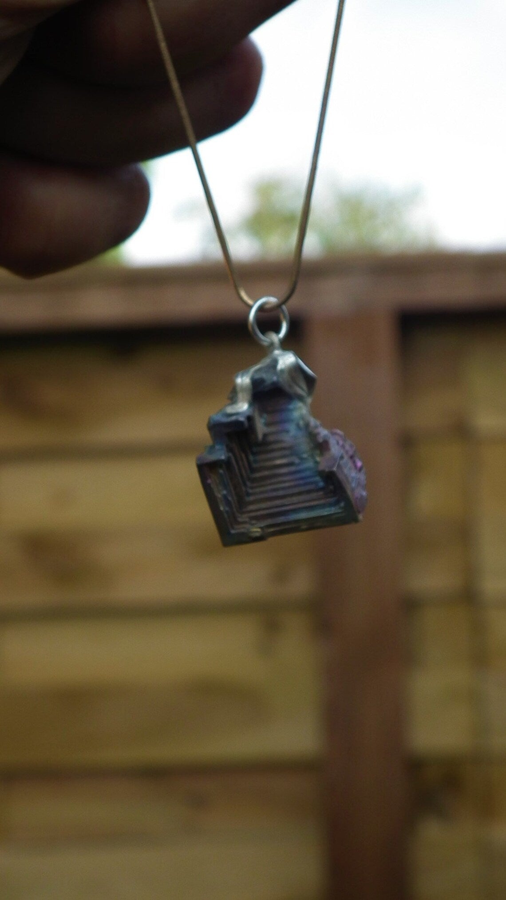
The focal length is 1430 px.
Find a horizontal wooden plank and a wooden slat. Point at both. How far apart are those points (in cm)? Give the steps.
Horizontal wooden plank: pixel (434, 378), depth ≈ 115.4 cm
Wooden slat: pixel (442, 680), depth ≈ 113.6 cm
Offset in the image plane ≈ 24.2 cm
Depth offset = 115.4 − 113.6 = 1.8 cm
Distance = √(offset in the image plane² + depth offset²) = √(24.2² + 1.8²) = 24.3 cm
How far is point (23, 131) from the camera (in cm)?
82.6
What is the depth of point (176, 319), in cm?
113.7
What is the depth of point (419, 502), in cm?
114.6
